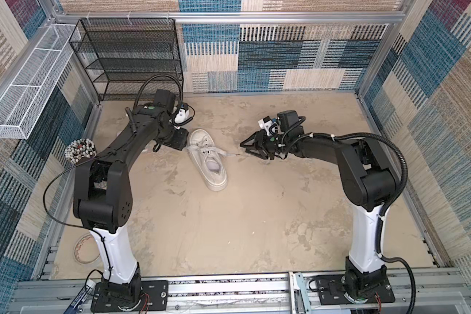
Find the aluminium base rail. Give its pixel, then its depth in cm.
(447, 302), 73.4 cm
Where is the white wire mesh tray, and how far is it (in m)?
(26, 97), 0.750 m
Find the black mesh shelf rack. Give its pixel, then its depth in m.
(125, 59), 1.119 m
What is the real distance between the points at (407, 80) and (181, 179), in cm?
86.3
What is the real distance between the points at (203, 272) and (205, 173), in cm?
29.0
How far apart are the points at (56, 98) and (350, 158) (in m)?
0.949
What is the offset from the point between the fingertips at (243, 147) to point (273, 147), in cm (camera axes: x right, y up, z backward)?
8.9, 1.0, 8.8
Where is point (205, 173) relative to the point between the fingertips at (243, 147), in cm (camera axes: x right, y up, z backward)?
-13.1, -8.3, 5.6
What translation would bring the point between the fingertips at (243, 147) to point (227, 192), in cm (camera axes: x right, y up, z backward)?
-5.7, -15.1, 3.8
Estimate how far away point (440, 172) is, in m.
0.833
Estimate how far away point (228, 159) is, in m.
1.022
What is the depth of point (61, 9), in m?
0.938
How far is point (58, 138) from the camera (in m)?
0.987
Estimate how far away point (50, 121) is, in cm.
93.7
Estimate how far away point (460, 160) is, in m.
0.762
